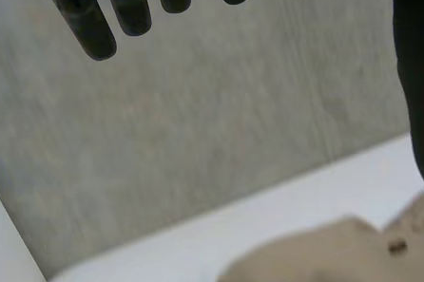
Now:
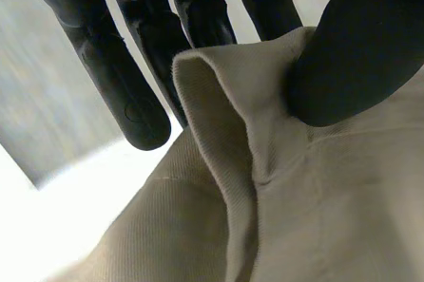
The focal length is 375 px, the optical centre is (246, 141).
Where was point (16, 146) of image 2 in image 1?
[31, 227]
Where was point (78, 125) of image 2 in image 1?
[102, 209]
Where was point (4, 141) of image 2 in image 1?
[19, 220]
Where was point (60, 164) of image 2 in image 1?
[75, 249]
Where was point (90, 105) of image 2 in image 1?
[119, 189]
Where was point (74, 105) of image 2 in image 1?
[102, 188]
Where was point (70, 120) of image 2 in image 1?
[95, 203]
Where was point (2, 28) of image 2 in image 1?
[41, 103]
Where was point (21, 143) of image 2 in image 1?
[37, 224]
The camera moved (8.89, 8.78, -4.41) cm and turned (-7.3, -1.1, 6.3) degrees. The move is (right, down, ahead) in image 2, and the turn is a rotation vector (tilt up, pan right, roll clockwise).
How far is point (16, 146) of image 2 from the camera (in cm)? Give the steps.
Match in image 1: (31, 227)
Lens distortion: small
Corrected for the turn = (31, 227) rotated by (7.3, 1.1, -6.3) degrees = (53, 199)
Shift in y = 199 − 146 = 53 px
Pixels from centre = 199 − 141 = 58 px
Depth = (focal length × move down − pixels from centre × move ahead) / shift = (375 × 8.78 − 58 × (-4.41)) / 53 = (3292.5 − (-255.78)) / 53 = 3548.28 / 53 = 66.9 cm
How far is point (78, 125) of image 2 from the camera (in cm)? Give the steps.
Match in image 1: (102, 209)
Lens distortion: small
Corrected for the turn = (102, 209) rotated by (7.3, 1.1, -6.3) degrees = (118, 175)
Shift in y = 175 − 125 = 50 px
Pixels from centre = 175 − 141 = 34 px
Depth = (focal length × move down − pixels from centre × move ahead) / shift = (375 × 8.78 − 34 × (-4.41)) / 50 = (3292.5 − (-149.94)) / 50 = 3442.44 / 50 = 68.8 cm
